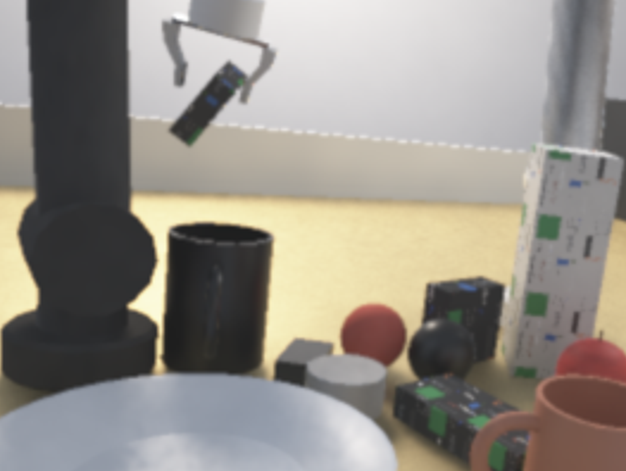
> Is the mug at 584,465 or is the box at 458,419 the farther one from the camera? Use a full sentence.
Given the mug at 584,465 and the box at 458,419, the farther one from the lens is the box.
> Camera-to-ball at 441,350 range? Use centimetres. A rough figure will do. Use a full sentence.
From the lens, the ball at 441,350 is about 57 cm away.
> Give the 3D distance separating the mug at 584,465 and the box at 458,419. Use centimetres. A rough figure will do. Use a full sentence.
Measured in 3D, the distance from the mug at 584,465 to the box at 458,419 is 12 cm.
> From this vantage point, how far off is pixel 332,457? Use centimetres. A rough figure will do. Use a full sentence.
From where the picture was taken, pixel 332,457 is about 46 cm away.
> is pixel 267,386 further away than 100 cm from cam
nope
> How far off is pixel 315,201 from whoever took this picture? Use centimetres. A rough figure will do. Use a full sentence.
As far as I can tell, pixel 315,201 is 148 cm from the camera.
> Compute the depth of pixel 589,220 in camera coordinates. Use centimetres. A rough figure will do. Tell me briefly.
The camera sees pixel 589,220 at a depth of 60 cm.
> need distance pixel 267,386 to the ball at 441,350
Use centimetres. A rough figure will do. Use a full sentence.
Going straight from pixel 267,386 to the ball at 441,350 covers 14 cm.
